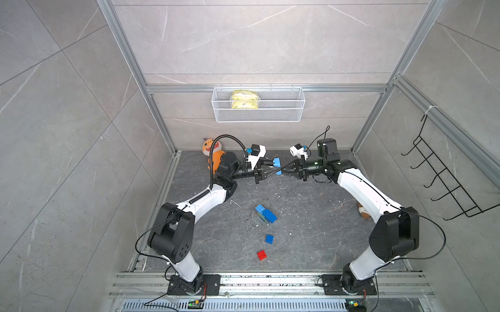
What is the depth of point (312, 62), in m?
0.858
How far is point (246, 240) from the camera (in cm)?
87.1
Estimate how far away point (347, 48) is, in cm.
81.7
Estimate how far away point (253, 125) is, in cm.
112.4
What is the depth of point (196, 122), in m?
1.113
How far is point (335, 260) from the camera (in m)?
0.814
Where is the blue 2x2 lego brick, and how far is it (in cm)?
(269, 239), 85.2 cm
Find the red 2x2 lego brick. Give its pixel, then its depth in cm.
(262, 254), 81.2 cm
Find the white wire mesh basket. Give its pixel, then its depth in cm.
(240, 105), 88.3 cm
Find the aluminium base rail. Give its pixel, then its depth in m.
(123, 285), 0.771 m
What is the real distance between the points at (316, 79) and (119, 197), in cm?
103.3
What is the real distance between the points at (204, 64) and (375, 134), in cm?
98.5
